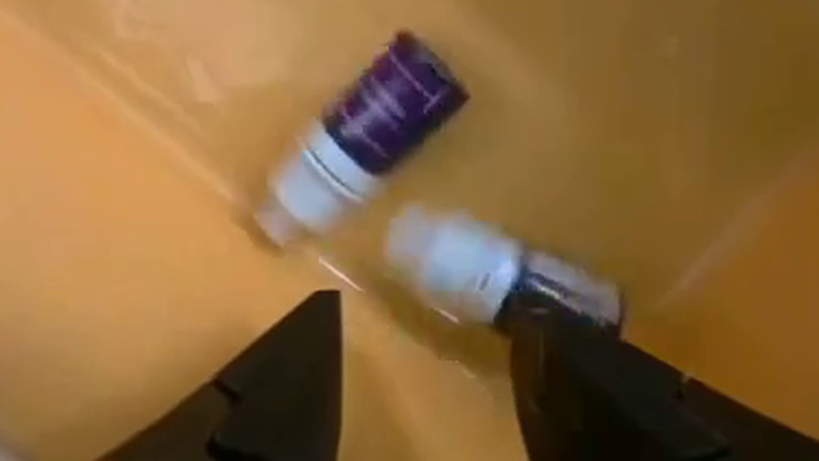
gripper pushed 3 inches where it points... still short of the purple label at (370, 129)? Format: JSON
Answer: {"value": false}
